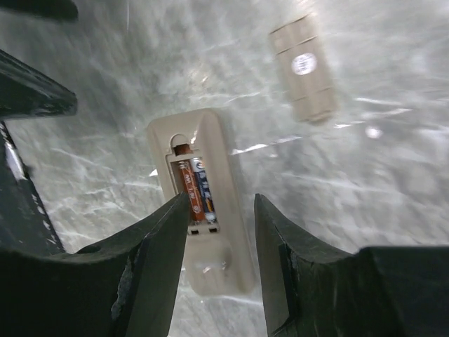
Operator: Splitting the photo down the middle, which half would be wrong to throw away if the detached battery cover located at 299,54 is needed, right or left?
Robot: right
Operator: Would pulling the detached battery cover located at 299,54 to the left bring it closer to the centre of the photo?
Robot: yes
